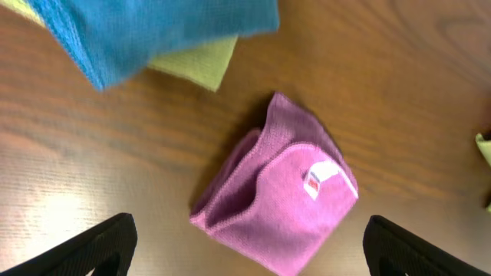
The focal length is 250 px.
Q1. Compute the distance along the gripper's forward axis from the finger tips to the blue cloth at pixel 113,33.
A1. 8.0 centimeters

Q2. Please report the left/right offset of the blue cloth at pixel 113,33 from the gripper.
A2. 7.5 centimeters to the left

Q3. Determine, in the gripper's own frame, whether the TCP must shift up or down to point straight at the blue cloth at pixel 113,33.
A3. up

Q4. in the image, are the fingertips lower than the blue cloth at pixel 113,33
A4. yes

